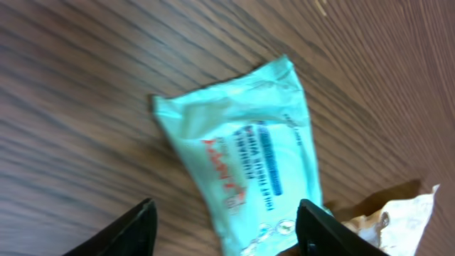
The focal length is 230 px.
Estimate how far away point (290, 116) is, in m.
0.141
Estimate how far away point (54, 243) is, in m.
0.117
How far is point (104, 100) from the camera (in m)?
0.111
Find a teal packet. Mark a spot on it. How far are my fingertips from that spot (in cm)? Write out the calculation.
Where the fingertips would meet: pixel (224, 211), depth ≈ 9.5 cm
Teal packet: pixel (236, 124), depth ≈ 12.6 cm
Ahead = object depth - fingertip depth = 12.6 - 9.5 = 3.1 cm
Right of the fingertips ≈ 0.6 cm
Down from the fingertips ≈ -3.6 cm
Total distance = sqrt(ahead^2 + right^2 + down^2) = sqrt(3.1^2 + 0.6^2 + (-3.6)^2) = 4.8 cm
